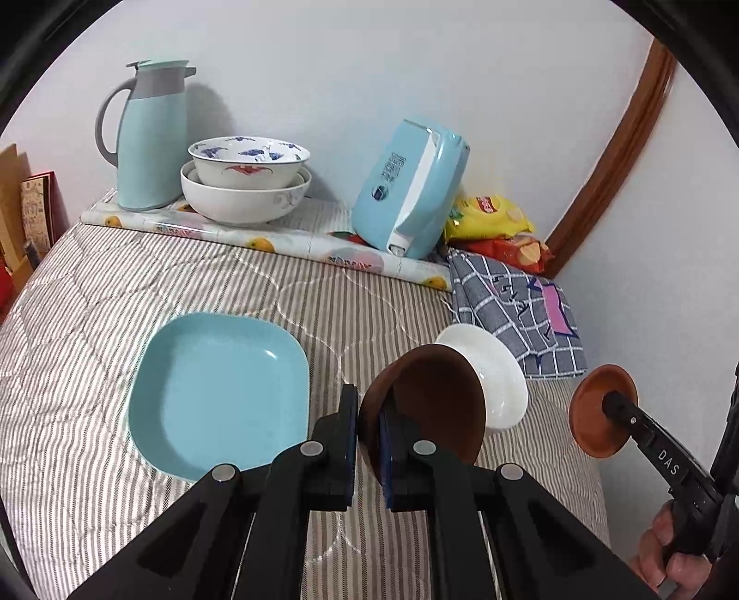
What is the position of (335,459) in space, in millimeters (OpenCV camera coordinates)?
(-9, 40, 76)

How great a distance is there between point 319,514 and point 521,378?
0.787ft

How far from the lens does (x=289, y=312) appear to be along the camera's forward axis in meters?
0.299

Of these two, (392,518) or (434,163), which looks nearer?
(392,518)

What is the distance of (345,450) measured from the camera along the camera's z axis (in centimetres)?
7.9

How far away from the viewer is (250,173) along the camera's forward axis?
28.0cm

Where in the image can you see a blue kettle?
(411, 188)

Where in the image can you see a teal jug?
(148, 138)

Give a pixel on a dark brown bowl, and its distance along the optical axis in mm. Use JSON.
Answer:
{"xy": [433, 401], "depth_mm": 129}

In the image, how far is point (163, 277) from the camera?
267 mm

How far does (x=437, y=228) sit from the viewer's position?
0.395 m

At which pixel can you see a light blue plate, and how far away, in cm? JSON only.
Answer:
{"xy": [216, 388], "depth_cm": 20.8}

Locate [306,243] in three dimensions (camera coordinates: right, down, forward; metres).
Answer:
(-0.073, -0.097, 0.343)

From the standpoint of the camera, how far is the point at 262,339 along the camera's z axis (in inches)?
9.23

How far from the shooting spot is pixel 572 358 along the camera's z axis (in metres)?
0.375

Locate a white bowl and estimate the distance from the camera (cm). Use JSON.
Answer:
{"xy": [499, 368], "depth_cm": 29.0}

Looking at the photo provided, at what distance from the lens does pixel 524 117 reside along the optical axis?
0.366 m

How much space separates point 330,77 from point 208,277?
0.356 meters

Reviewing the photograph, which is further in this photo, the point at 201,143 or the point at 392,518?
the point at 201,143

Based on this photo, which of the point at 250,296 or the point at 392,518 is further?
the point at 250,296

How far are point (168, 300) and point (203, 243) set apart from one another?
0.104 m

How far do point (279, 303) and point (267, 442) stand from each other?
0.511ft
